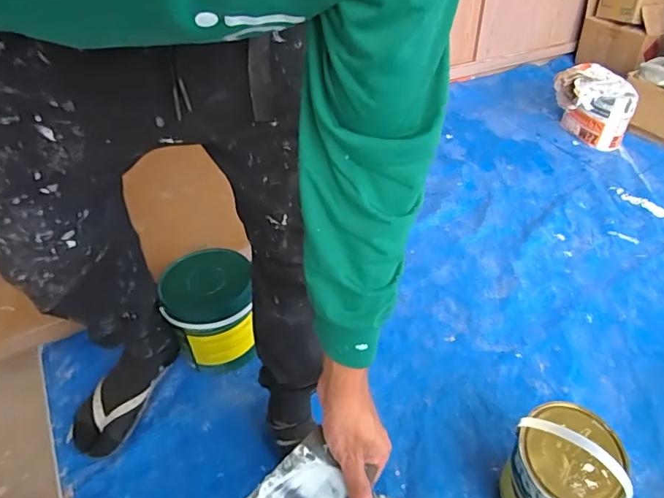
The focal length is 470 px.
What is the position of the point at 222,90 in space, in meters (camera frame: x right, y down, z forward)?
(-0.118, -0.181, 0.551)

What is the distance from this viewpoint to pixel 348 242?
425 millimetres

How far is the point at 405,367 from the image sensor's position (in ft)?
3.475

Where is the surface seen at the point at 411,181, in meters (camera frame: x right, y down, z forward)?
(0.067, -0.056, 0.377)

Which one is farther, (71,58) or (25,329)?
(25,329)

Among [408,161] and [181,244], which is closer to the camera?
[408,161]

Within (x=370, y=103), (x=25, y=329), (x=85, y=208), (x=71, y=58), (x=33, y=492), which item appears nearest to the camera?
(x=370, y=103)

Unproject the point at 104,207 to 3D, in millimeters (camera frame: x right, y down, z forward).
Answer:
(-294, -60, 696)

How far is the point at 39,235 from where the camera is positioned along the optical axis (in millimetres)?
631

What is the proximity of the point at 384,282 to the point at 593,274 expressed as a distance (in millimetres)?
986

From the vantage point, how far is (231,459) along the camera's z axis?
3.074ft

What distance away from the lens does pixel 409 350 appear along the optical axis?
3.555 ft

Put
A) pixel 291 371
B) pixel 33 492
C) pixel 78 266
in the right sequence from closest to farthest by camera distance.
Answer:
1. pixel 78 266
2. pixel 291 371
3. pixel 33 492

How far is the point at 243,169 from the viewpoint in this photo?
60.3 centimetres

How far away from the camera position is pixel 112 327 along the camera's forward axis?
0.892 m

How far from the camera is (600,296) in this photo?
1141mm

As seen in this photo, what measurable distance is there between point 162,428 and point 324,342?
25.16 inches

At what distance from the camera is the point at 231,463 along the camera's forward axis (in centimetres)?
93.3

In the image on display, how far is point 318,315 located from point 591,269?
1.034 metres

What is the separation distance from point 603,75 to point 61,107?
171.6 centimetres

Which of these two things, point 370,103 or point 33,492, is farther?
point 33,492

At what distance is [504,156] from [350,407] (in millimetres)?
1342

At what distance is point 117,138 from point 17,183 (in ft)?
0.376
